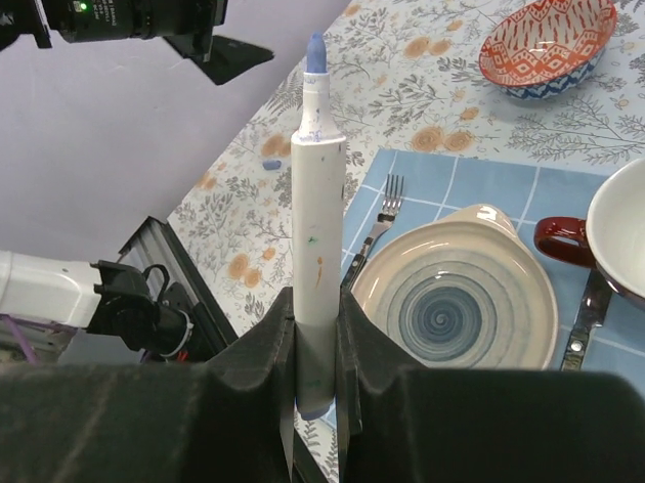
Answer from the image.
checking depth order, the point at (x=269, y=359) or the cap at (x=272, y=164) nearer the camera?
point at (x=269, y=359)
is the point at (x=44, y=249) closer than 0.42 m to the camera
Nope
Tell me the distance between the camera and the white pen at (x=318, y=220). Report lengths in m. Number only.
0.097
Estimate the distance between the camera and the point at (x=140, y=190). Report lengths in m. Number only.
0.741
How far off is the point at (x=130, y=220) from whoever took this picture? Report lengths in m. Number only.
0.758
What is the depth value of the point at (x=319, y=147)? Report lengths in m. Number only.
0.088
The point at (x=270, y=71): more than 1 m from the lens or not?
Nope
